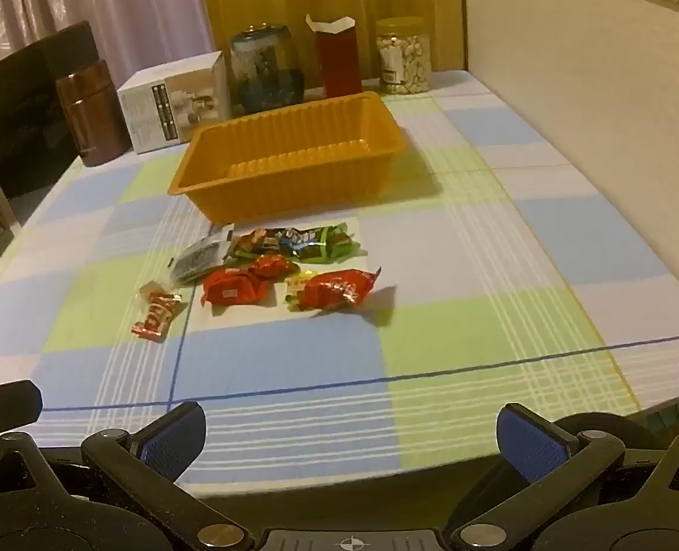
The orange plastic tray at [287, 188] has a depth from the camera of 49.6 centimeters.
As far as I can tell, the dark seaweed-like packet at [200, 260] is 42.2 centimeters from the camera.
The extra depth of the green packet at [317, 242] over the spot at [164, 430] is 33.6 centimeters.
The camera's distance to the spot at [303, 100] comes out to 82.2 centimeters.
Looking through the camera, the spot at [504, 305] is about 36.0 centimeters away.
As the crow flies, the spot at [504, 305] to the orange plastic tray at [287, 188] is 26.9 centimeters.
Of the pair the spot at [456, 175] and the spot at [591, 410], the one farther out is the spot at [456, 175].
